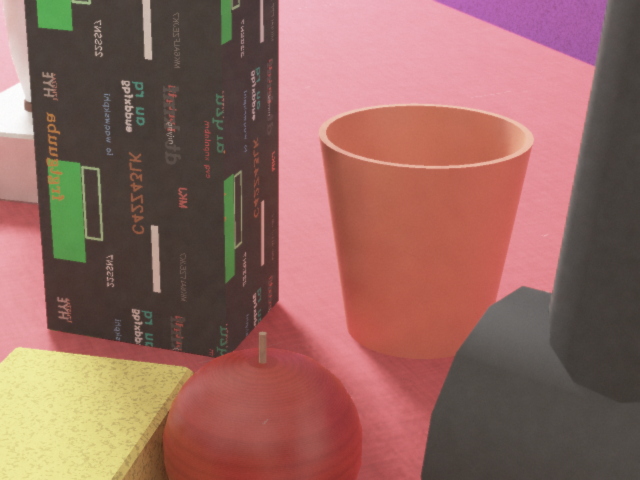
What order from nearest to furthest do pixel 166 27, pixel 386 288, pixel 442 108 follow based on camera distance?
pixel 166 27, pixel 386 288, pixel 442 108

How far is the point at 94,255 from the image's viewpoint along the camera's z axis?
575mm

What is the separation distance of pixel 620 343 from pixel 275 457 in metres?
0.186

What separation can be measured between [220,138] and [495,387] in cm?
28.8

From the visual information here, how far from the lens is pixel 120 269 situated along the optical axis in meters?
0.573

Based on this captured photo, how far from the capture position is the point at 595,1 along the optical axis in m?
1.022

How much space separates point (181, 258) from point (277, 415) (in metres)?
0.155

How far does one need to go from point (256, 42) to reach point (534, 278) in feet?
0.631

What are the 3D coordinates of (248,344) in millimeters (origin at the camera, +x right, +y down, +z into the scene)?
(-31, 45, 587)

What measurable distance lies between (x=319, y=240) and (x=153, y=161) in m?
0.167

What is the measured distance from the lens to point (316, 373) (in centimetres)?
43.9

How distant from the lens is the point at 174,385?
0.469 m

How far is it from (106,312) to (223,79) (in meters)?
0.122

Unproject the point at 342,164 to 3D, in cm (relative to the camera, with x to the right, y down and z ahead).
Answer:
(0.9, -3.1, 54.8)

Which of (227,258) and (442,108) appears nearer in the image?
(227,258)

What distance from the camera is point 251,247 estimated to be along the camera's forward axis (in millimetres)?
583

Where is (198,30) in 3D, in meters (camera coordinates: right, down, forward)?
(-0.047, -0.081, 0.522)

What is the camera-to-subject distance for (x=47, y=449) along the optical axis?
1.405 feet

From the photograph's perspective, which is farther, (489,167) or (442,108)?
(442,108)

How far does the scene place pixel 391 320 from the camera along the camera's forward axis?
569 mm

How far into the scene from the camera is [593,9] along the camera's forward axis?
1.026 metres

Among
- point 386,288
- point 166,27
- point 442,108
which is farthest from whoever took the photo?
point 442,108
